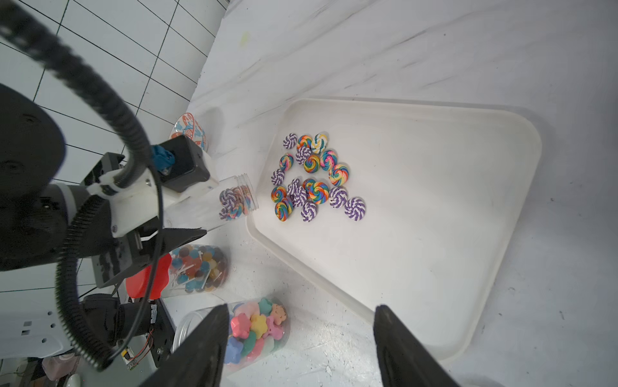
> Starting at the gripper's fingertips, how far do you go along each camera axis (x right, y up, z backward) to get to the jar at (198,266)? Answer in inches as x, y, z.
(-6.3, -2.2, -9.6)
